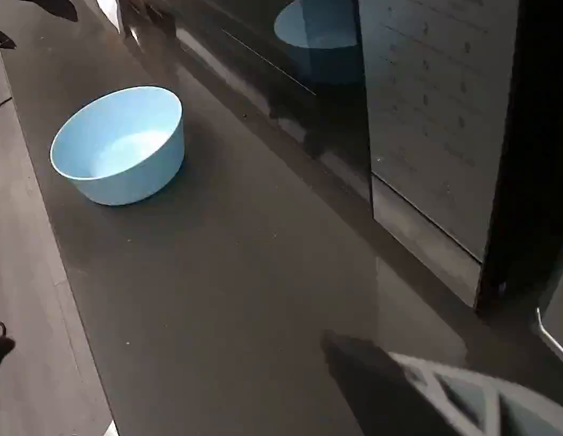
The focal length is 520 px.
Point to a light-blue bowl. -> (119, 143)
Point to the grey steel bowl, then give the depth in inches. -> This photo doesn't show any grey steel bowl.
